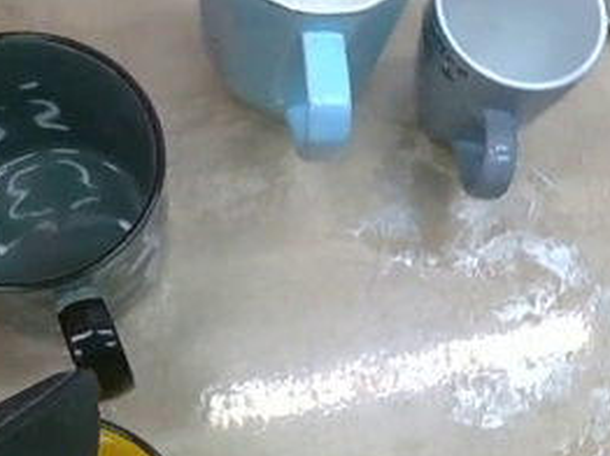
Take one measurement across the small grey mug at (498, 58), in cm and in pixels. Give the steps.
Real size ~ 6.0 cm
Opposite edges: (427, 8), (558, 100)
Size in pixels = sqrt((558 - 427)**2 + (100 - 8)**2) = 160 px
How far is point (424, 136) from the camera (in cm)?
41.7
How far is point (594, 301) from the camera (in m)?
0.41
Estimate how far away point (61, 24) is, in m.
0.40
